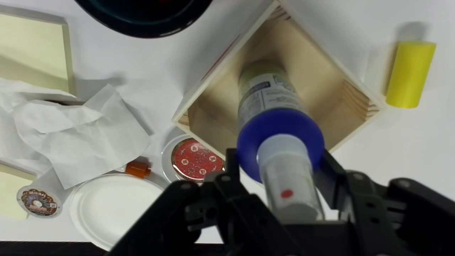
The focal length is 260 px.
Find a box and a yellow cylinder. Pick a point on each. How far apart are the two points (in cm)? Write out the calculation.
Box: at (274, 40), depth ≈ 25.6 cm
Yellow cylinder: at (416, 51), depth ≈ 23.8 cm
Difference in the image plane ≈ 12.8 cm
Depth difference = 25.6 − 23.8 = 1.8 cm
Total distance = √(difference in the image plane² + depth difference²) = √(12.8² + 1.8²) = 12.9 cm
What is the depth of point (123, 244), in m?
0.08
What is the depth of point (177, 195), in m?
0.11
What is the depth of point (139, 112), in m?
0.30
